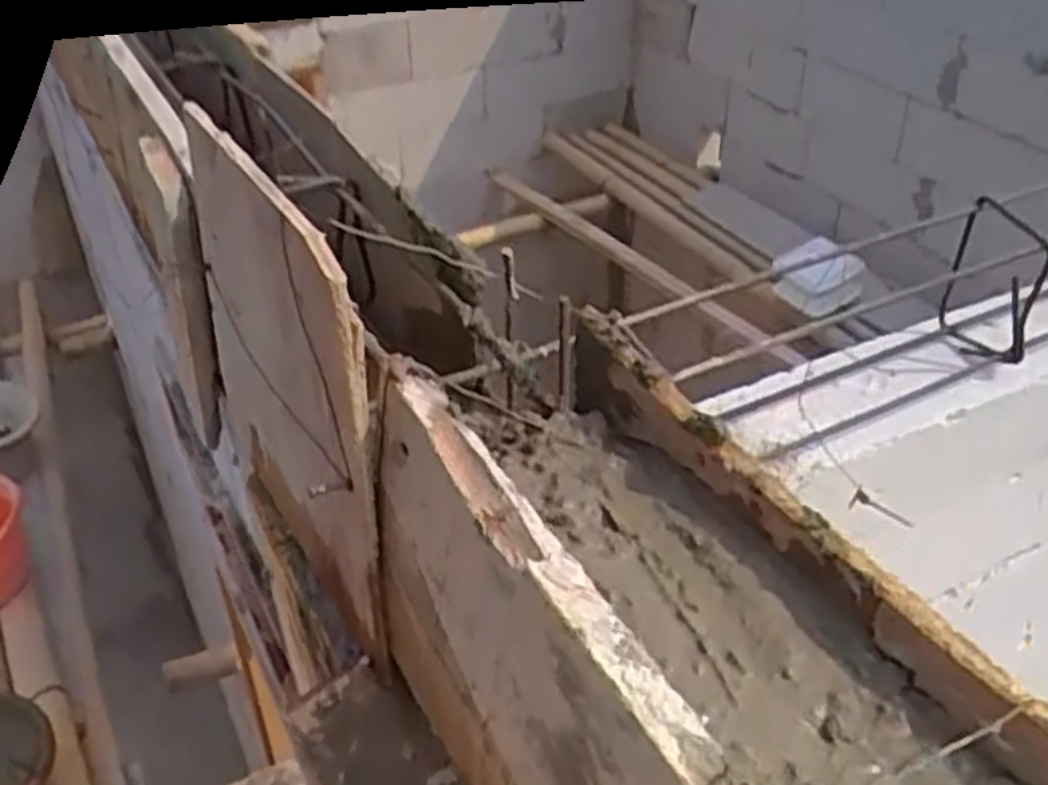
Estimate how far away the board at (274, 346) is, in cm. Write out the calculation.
Edges: (186, 103), (383, 655)
Real size ≈ 29.9 cm
Size in pixels = √((383 - 186)² + (655 - 103)²) = 586 px
Focal length ≈ 1020 px
Depth = focal length × real size / size in pixels = 1020 × 29.9 / 586 = 52.0 cm
